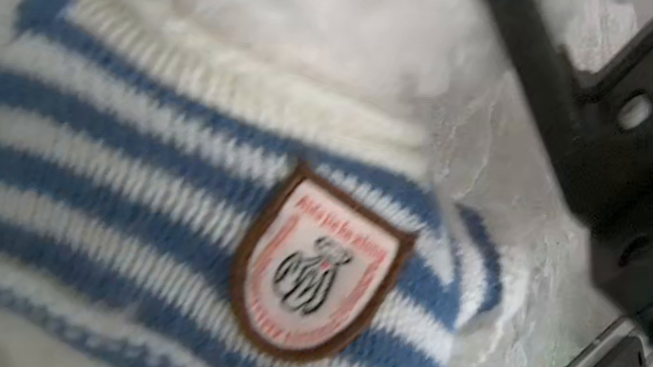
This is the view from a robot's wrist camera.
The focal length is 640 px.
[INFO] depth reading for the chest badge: 5 inches.
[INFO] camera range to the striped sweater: 5 inches.
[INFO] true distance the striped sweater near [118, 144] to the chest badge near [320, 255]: 2 inches.
